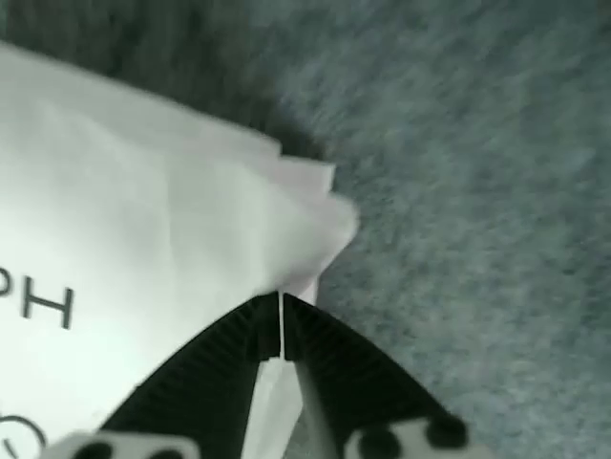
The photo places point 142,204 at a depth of 13 cm.
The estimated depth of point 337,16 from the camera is 10 cm.
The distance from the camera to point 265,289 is 14 cm.
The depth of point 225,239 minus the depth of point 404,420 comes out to 5 cm.
